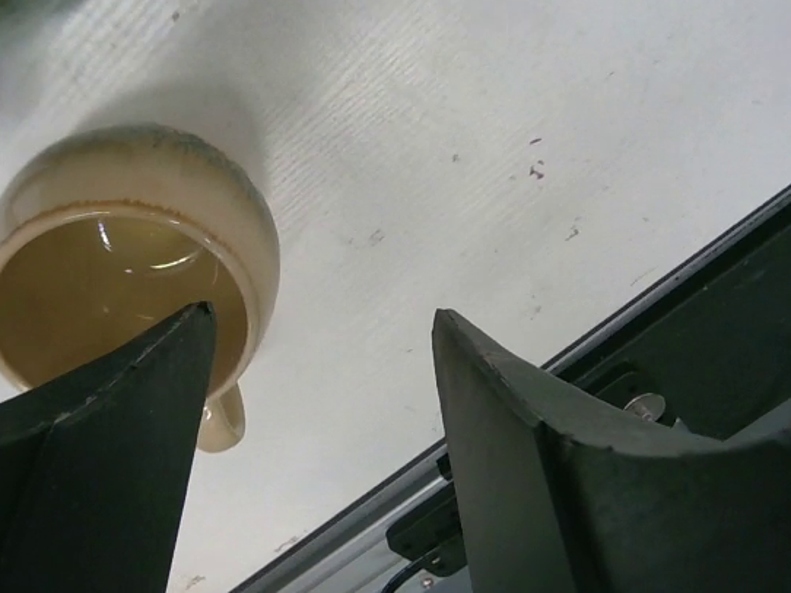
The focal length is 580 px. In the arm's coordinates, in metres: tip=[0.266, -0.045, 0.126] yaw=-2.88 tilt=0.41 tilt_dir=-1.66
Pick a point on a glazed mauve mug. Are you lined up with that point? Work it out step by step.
Glazed mauve mug: at (133, 203)
Spot straight below the gripper: (292, 161)
Gap right in the picture: about -0.049 m
Gap up in the picture: about 0.020 m, after correcting for the viewing angle (in raw pixels, the point is below the landing spot)
Picture right, in the arm's axes = (cos(yaw), sin(yaw)) = (cos(-2.88), sin(-2.88)) = (-0.966, -0.259)
Picture up, in the arm's axes = (-sin(yaw), cos(yaw)) = (0.259, -0.966)
Move = gap right * picture right + gap up * picture up = -0.049 * (-0.966, -0.259) + 0.020 * (0.259, -0.966) = (0.053, -0.007) m
Target = tip + move = (0.266, -0.045) + (0.053, -0.007) = (0.319, -0.052) m
Distance to move = sqrt(0.053^2 + (-0.007)^2) = 0.053 m
Lined up (within 0.02 m)? 0.053 >= 0.02, so no
